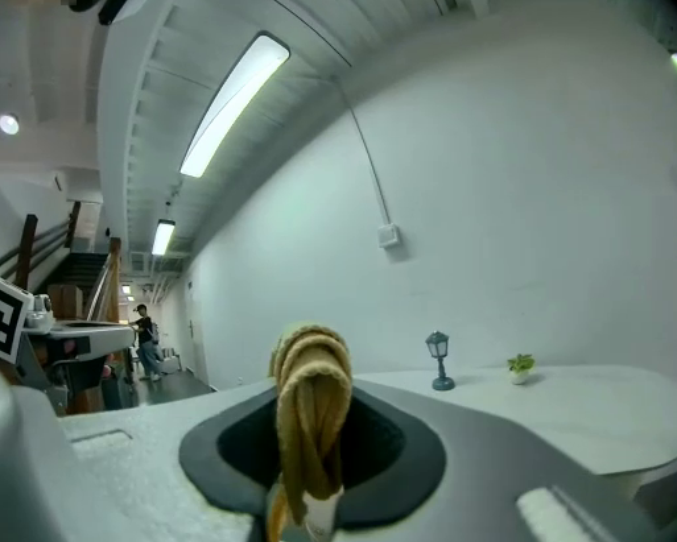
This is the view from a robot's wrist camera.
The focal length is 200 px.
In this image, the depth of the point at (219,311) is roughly 79 in.
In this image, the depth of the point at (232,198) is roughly 74 in.
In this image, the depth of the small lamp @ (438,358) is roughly 22 in.
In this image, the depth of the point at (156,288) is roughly 143 in.
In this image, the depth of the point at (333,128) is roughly 42 in.
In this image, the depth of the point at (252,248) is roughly 62 in.
